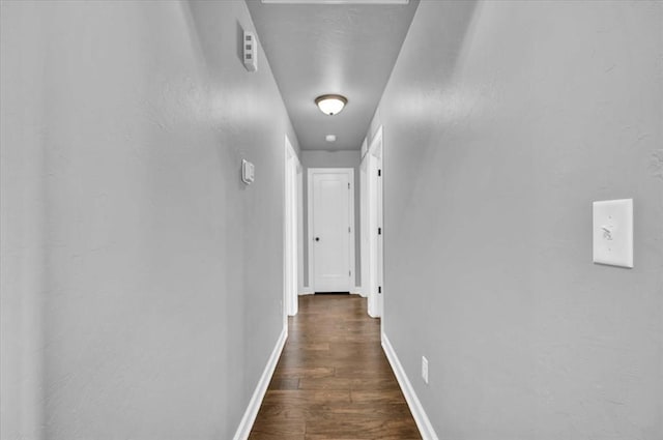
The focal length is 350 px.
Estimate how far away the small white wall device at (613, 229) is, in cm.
65.5
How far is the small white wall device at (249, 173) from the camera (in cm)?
194.6
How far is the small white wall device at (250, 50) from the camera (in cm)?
189.6
